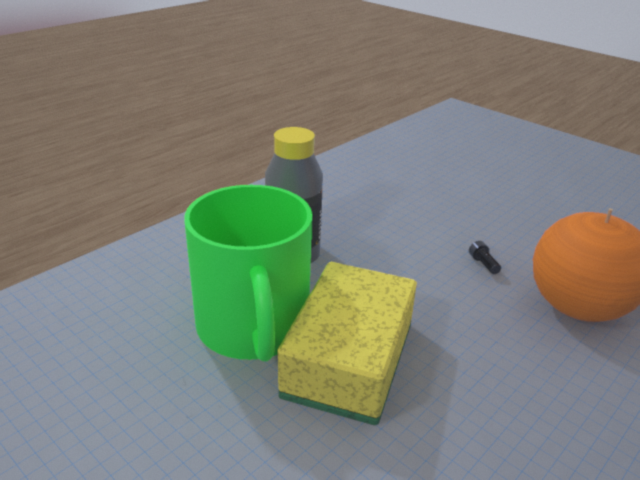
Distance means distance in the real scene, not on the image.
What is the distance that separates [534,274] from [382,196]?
0.190 metres

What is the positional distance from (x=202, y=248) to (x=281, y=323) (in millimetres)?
73

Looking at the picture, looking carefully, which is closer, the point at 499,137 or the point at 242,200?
the point at 242,200

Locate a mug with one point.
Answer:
[243, 266]

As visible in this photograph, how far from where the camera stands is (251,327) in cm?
38.8

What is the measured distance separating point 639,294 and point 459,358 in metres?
0.128

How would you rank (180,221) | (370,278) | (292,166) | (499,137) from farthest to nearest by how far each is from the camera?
(499,137), (180,221), (292,166), (370,278)

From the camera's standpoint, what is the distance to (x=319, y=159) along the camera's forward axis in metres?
0.662

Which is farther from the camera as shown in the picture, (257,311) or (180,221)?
(180,221)

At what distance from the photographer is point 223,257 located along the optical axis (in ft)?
1.181

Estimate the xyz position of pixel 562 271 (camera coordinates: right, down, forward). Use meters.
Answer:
(0.165, 0.021, 0.415)

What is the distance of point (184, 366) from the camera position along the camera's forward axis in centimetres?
39.6

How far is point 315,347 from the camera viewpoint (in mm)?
356

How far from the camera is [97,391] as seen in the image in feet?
1.233

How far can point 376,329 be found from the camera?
370mm

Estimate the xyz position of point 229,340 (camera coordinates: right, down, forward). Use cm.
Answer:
(-5.9, 6.5, 39.5)

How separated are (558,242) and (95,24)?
496.0cm

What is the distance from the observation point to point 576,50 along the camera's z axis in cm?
449.4
